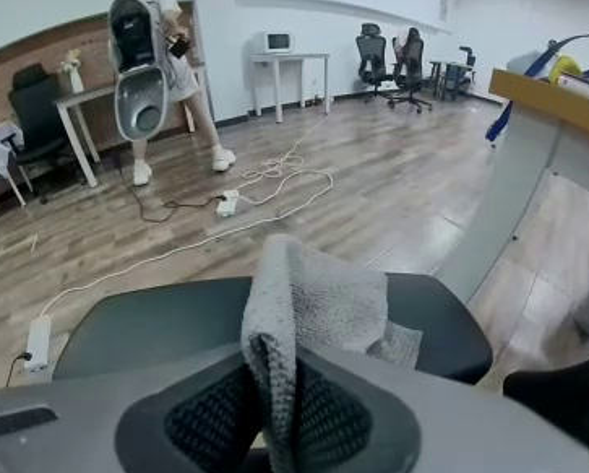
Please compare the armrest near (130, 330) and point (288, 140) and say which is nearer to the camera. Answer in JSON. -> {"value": "armrest near (130, 330)"}
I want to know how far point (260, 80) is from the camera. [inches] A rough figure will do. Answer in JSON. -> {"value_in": 103}
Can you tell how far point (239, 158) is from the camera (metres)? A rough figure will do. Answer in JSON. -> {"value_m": 1.88}
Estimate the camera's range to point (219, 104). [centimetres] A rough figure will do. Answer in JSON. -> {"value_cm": 245}
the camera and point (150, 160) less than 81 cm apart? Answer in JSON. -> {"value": false}
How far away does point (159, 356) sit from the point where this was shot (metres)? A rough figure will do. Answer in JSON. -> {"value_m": 0.11}
